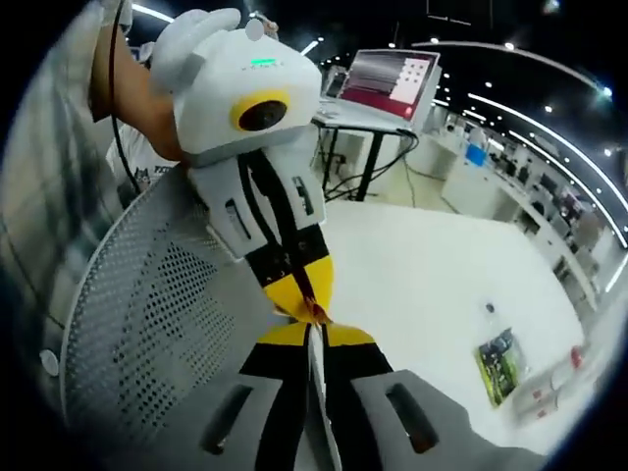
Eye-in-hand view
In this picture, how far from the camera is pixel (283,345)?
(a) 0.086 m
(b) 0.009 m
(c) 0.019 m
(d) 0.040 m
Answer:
(a)
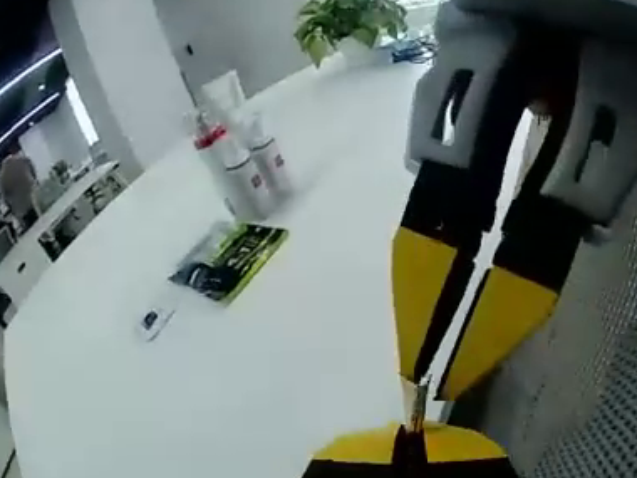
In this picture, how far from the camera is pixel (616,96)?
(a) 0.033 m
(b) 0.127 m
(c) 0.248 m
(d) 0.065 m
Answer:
(d)
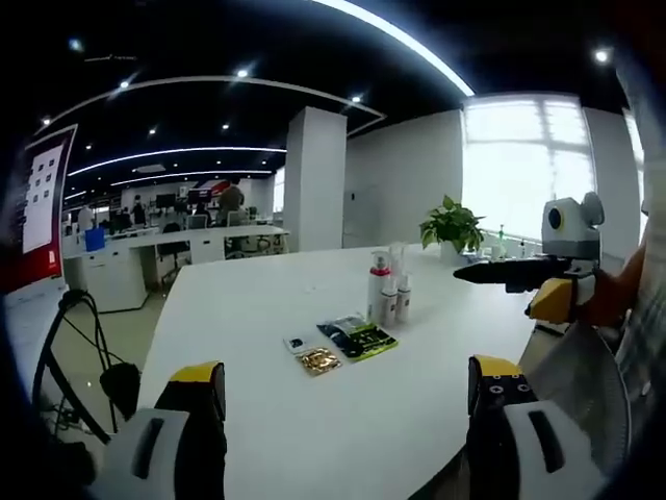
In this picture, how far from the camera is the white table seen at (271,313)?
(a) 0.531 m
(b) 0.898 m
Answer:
(a)
